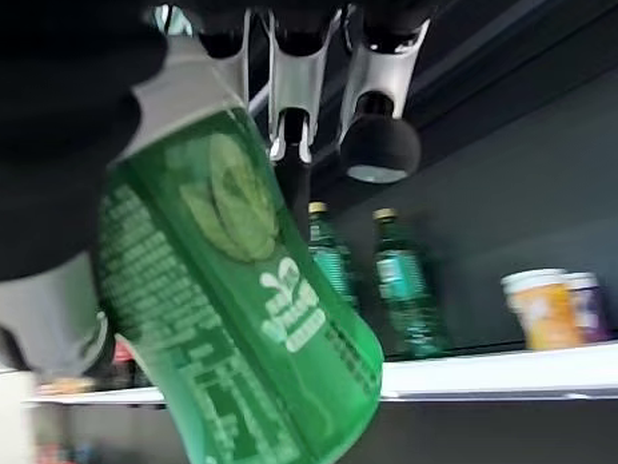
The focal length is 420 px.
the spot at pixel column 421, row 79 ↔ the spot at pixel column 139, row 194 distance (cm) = 70
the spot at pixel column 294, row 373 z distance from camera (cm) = 9
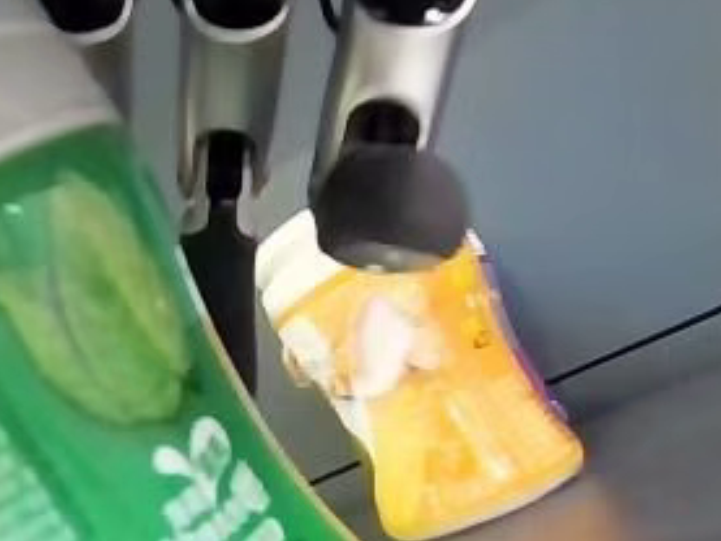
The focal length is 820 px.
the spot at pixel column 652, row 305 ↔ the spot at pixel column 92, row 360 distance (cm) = 26
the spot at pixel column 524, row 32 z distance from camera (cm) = 31
